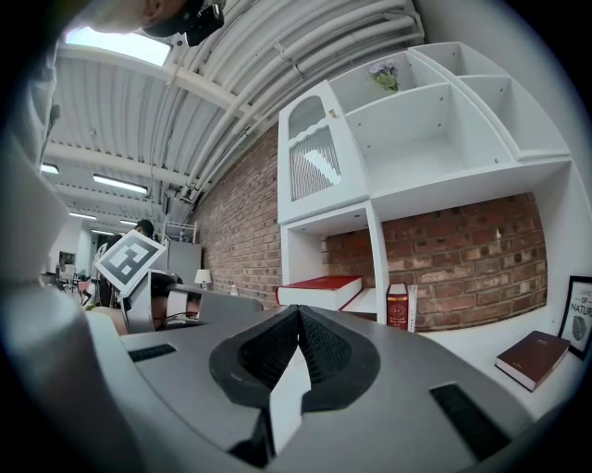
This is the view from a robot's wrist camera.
lens-to-pixel (362,239) distance = 0.58 m.
front-most of pixel (410,268), pixel (218,198) = Pixel (410,268).
pixel (299,344) distance from pixel (362,239) = 0.56 m.
pixel (218,198) → pixel (410,268) length = 2.26 m.
